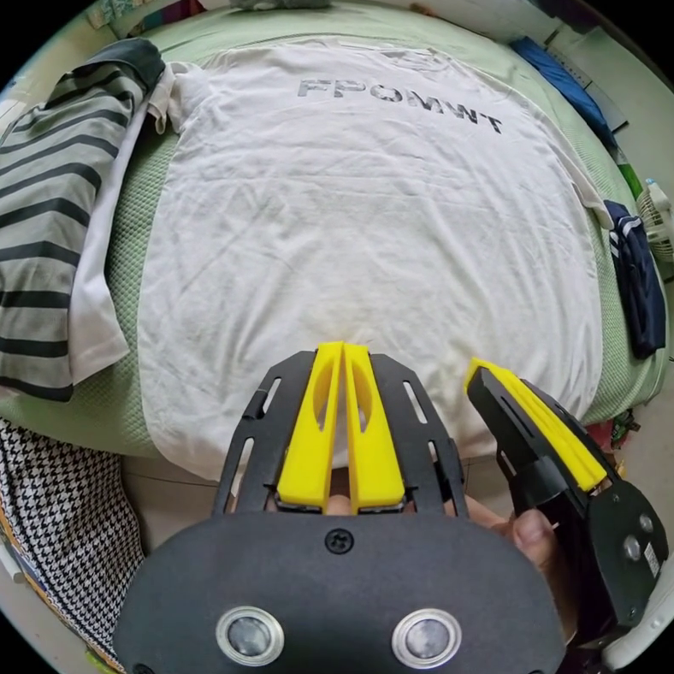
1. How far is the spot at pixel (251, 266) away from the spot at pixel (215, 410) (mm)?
The estimated distance from the spot at pixel (215, 410) to the spot at pixel (251, 266) is 126 mm.
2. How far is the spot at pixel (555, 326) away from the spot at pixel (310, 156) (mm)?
The estimated distance from the spot at pixel (310, 156) to the spot at pixel (555, 326) is 323 mm.
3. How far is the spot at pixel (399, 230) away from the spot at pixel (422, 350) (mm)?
The estimated distance from the spot at pixel (422, 350) to the spot at pixel (399, 230) is 110 mm.
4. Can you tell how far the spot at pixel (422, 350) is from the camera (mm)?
Measured from the camera, the spot at pixel (422, 350) is 193 mm away.
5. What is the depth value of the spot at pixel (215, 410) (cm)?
The range from the camera to the spot at pixel (215, 410) is 18.6 cm.
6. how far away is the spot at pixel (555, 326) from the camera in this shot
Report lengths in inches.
The spot at pixel (555, 326) lies at roughly 8.2 in from the camera.
